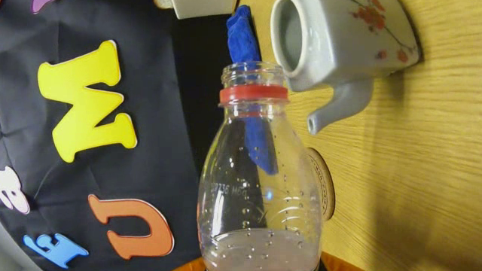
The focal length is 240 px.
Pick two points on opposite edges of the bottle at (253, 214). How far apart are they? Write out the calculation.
Real span ≈ 5.3 cm
Endpoints: (198, 214), (320, 214)
Span in pixels = 320 - 198 = 122 px
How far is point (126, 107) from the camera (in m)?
0.553
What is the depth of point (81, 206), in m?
0.620
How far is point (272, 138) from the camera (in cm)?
9.5
